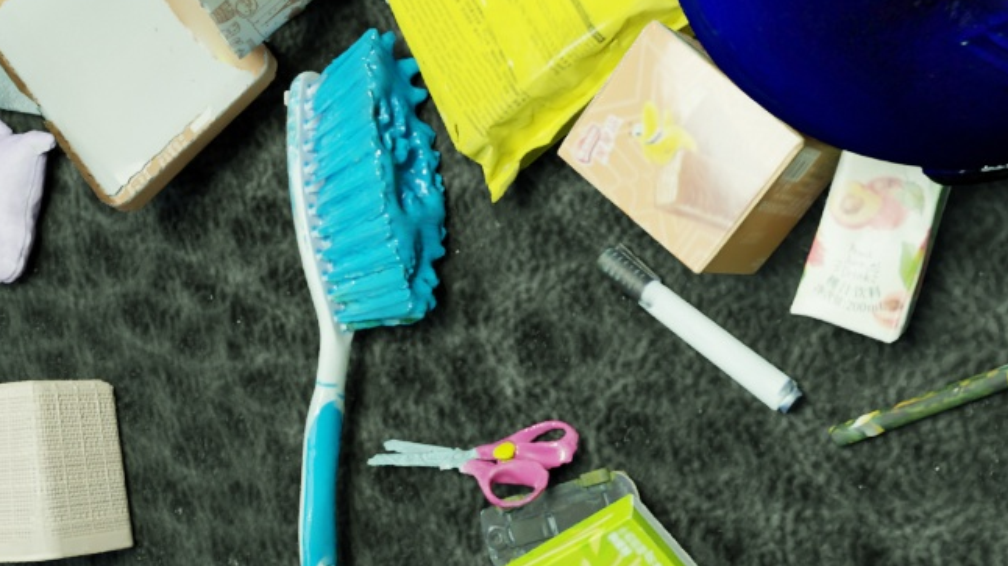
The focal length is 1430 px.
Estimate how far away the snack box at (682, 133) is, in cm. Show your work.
Edge pixels: (605, 82), (795, 226)
True size across the line of sight ~ 11.6 cm
Size in the image = sqrt((795 - 605)**2 + (226 - 82)**2) = 238 px
Distance from the camera = focal length * true size / size in the image = 1430 * 11.6 / 238 = 69.7 cm
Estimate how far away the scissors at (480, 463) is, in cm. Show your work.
Edge pixels: (367, 463), (579, 436)
True size across the line of sight ~ 11.9 cm
Size in the image = sqrt((579 - 367)**2 + (463 - 436)**2) = 214 px
Distance from the camera = focal length * true size / size in the image = 1430 * 11.9 / 214 = 79.5 cm
